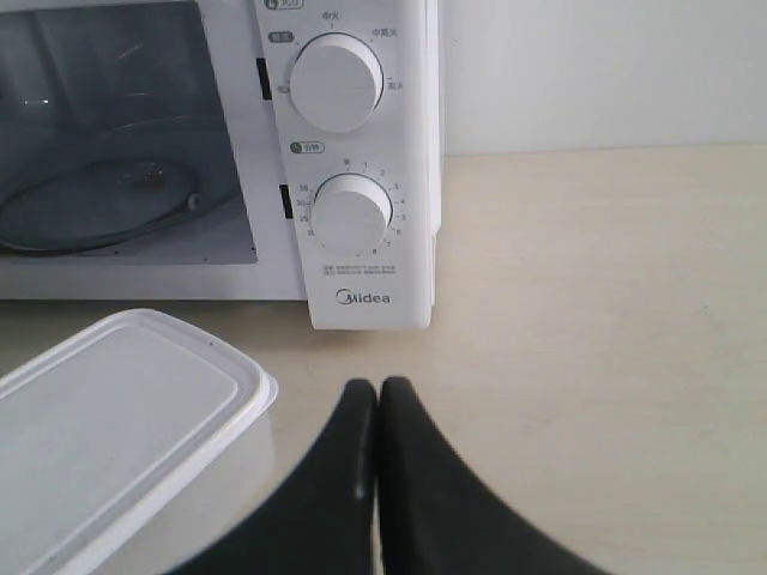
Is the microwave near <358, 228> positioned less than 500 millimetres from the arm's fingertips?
yes

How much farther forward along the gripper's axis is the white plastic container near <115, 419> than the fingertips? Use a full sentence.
Counting only the direction the gripper points, the white plastic container near <115, 419> is ahead of the jaw tips by 0.14 metres.

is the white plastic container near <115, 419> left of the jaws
yes

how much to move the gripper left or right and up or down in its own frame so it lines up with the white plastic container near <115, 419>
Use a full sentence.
The sideways and vertical offset from the gripper's axis to the white plastic container near <115, 419> is 0.13 metres to the left and 0.10 metres down.

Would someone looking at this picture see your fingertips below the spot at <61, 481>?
No.

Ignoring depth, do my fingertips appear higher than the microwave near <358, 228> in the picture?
No.

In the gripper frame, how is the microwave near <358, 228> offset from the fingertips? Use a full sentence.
The TCP reaches the microwave near <358, 228> after a tool-frame translation of 0.01 metres to the left, 0.03 metres down and 0.22 metres forward.

